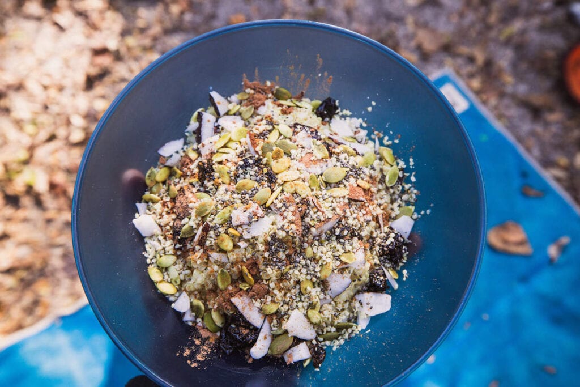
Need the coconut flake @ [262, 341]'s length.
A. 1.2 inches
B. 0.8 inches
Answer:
B
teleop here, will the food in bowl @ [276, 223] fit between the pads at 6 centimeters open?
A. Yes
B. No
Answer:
B
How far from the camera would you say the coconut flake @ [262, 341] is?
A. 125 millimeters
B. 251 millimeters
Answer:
B
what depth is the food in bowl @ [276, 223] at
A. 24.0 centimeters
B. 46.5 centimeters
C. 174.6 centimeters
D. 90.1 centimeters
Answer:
A
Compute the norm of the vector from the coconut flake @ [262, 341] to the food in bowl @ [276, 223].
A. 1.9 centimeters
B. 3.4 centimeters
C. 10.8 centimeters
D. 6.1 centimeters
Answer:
D
